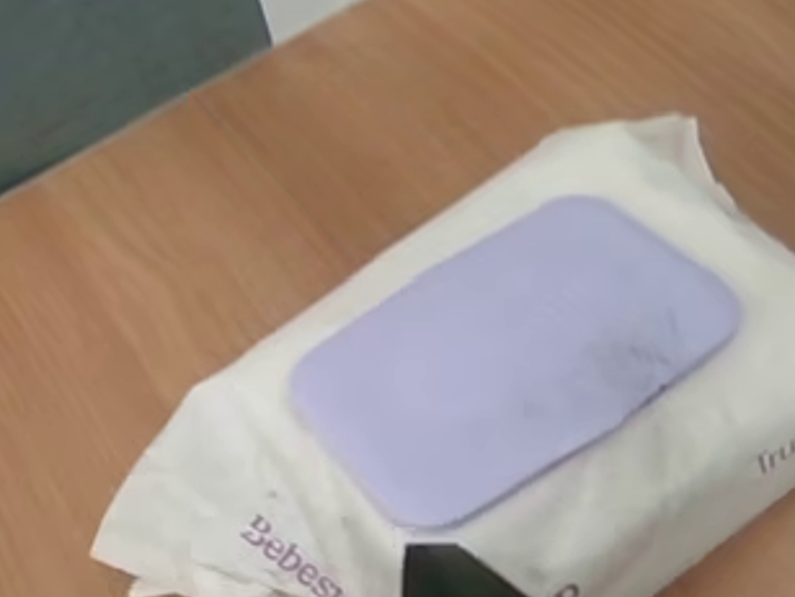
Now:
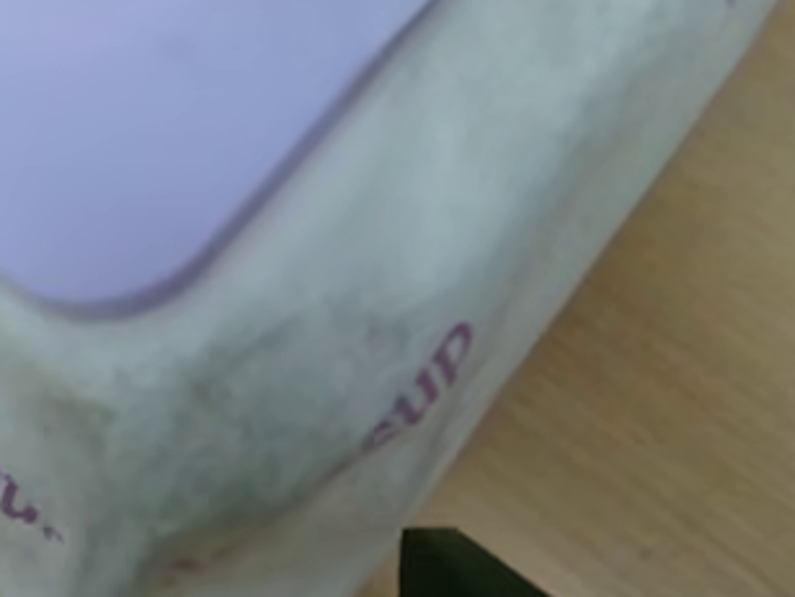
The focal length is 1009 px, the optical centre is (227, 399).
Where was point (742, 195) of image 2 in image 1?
out of view
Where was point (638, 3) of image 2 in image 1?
[704, 462]
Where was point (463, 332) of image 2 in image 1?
[573, 588]
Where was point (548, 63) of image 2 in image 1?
[648, 478]
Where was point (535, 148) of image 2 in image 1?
[631, 515]
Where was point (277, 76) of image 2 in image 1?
[515, 452]
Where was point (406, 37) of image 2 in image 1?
[580, 450]
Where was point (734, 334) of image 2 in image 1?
out of view
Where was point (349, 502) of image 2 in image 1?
out of view
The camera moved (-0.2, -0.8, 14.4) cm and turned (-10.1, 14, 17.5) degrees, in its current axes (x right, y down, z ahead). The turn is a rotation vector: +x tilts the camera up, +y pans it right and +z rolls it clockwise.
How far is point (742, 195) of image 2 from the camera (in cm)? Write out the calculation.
Match in image 1: out of view, so can't triangulate
Depth by eye ≈ 18.0 cm
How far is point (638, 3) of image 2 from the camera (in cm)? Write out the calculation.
Match in image 1: (704, 462)
Lens distortion: small
Corrected for the turn = (704, 462) rotated by (10.1, -14, -17.5) degrees = (407, 186)
Shift in x = 407 − 638 = -231 px
Pixels from centre = 407 − 227 = 180 px
Depth = (focal length × move right − pixels from centre × move ahead) / shift = (1009 × (-0.2) − 180 × 14.4) / (-231) = (-201.8 − 2592) / (-231) = -2793.8 / (-231) = 12.1 cm
